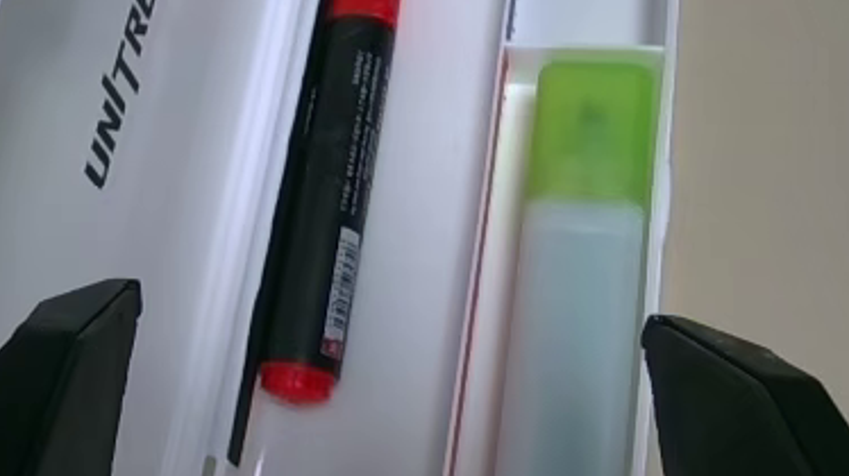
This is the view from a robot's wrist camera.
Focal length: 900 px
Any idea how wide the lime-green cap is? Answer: around 25 mm
